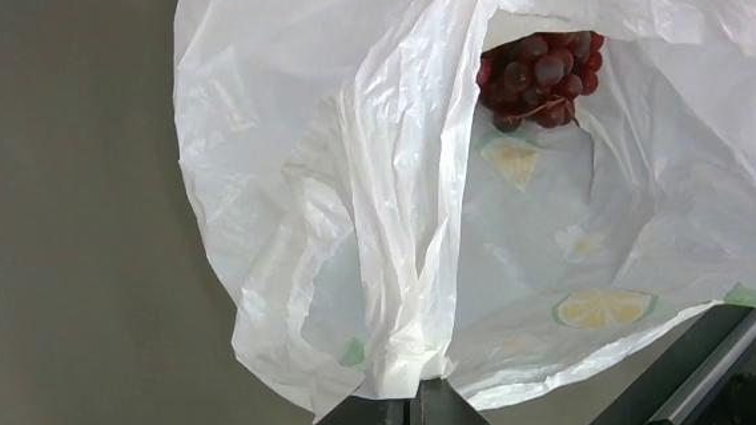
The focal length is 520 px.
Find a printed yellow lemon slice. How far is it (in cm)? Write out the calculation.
Location: (511, 157)
Opposite edges: (496, 139), (531, 174)
Span in the image = sqrt((531 - 496)**2 + (174 - 139)**2) = 49 px
Real span ~ 4.0 cm
Depth = focal length * real span / span in the image = 520 * 4.0 / 49 = 42.4 cm
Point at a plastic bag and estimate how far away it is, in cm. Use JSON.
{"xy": [395, 244], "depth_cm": 11.7}
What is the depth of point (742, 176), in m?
0.351
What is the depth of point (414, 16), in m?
0.127
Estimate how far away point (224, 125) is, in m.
0.248
